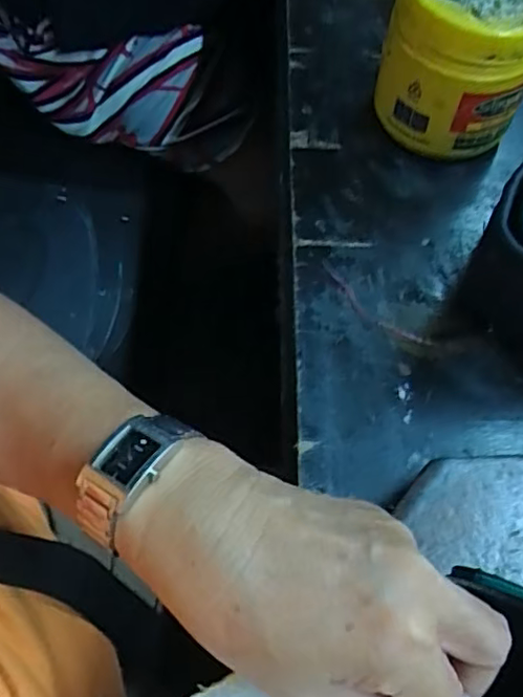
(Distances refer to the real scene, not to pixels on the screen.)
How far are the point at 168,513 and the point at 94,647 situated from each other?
0.158 m

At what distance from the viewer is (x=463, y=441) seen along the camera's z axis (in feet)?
1.069

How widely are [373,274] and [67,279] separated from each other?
0.301 meters

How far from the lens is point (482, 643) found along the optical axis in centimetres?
20.7

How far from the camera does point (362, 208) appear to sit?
402mm

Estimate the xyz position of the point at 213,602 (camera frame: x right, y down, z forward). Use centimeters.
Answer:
(-1.5, 8.1, 19.7)

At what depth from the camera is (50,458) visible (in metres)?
0.237

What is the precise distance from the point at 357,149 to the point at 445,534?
26.2cm

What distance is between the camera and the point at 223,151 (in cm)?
67.1

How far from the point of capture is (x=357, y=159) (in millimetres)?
421

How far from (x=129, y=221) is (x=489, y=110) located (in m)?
0.406

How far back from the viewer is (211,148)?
0.673 metres

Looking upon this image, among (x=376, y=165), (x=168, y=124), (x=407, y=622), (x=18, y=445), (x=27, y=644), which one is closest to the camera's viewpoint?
(x=407, y=622)

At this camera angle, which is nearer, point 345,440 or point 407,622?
point 407,622

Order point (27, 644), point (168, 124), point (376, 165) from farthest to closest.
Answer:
1. point (168, 124)
2. point (376, 165)
3. point (27, 644)

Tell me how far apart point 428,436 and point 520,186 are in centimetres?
13.4

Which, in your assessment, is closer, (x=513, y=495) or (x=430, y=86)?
(x=513, y=495)

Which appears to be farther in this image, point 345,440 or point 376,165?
point 376,165

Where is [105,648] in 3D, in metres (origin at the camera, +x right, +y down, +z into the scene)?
(-0.083, 0.159, 0.328)

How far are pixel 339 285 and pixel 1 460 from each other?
0.685 ft

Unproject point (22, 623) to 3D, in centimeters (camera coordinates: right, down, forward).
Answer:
(-11.2, 12.9, 29.3)

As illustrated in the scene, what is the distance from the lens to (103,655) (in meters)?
0.323

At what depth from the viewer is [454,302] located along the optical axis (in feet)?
1.219
